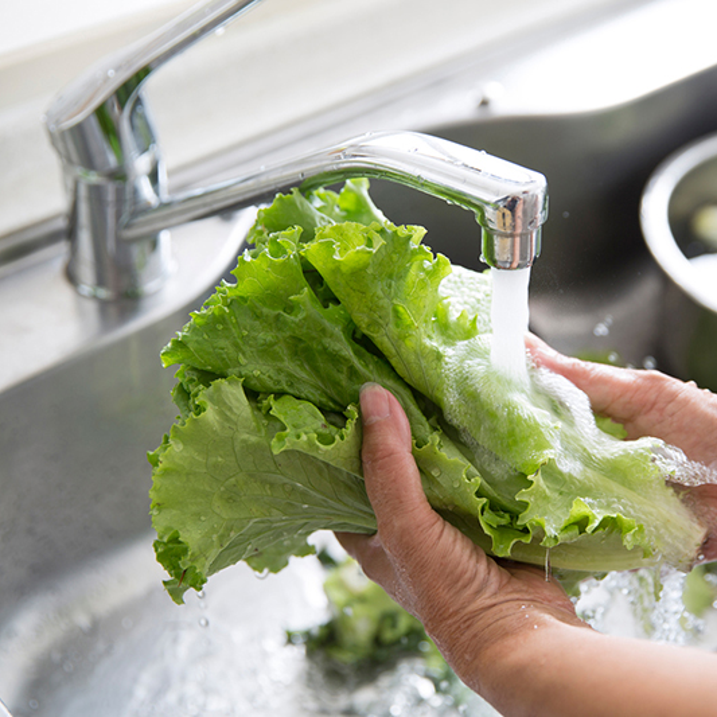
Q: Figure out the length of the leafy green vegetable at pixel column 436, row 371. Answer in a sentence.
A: I'd guess 25.3 cm.
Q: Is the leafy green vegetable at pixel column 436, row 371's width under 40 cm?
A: Yes.
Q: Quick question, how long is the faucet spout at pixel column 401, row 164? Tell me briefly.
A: around 17.3 cm
